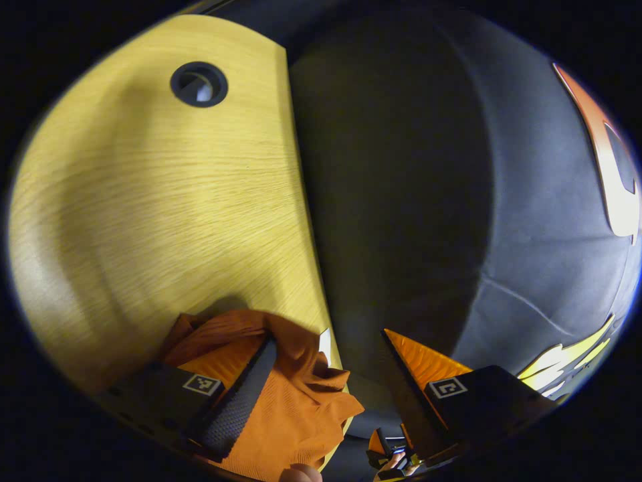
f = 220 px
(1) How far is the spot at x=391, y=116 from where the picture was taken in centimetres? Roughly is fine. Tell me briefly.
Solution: About 15 cm from the camera.
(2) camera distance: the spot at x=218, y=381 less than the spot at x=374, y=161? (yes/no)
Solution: yes
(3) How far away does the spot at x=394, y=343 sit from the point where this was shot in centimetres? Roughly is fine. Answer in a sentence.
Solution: The camera is 11 cm from the spot at x=394, y=343.
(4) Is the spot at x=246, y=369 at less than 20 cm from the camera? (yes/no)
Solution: yes
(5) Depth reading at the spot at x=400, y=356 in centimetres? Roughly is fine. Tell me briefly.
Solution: 9 cm.
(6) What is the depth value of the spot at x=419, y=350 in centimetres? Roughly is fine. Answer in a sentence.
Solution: I'd estimate 10 cm.
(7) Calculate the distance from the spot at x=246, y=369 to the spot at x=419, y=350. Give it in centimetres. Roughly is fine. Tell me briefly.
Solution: approx 9 cm
